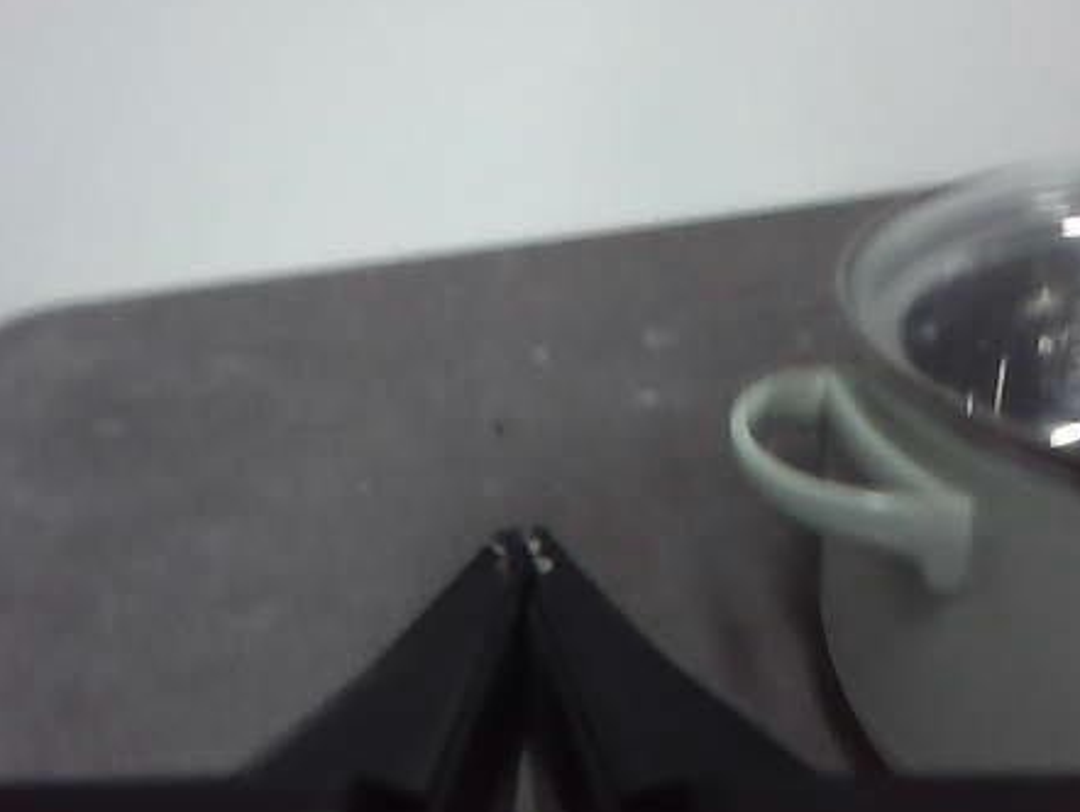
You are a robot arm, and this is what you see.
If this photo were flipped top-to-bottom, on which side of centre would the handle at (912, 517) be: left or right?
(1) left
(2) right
2
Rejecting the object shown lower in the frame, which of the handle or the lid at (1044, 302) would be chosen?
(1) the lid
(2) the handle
1
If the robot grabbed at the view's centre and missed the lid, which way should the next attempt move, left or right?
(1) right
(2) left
1
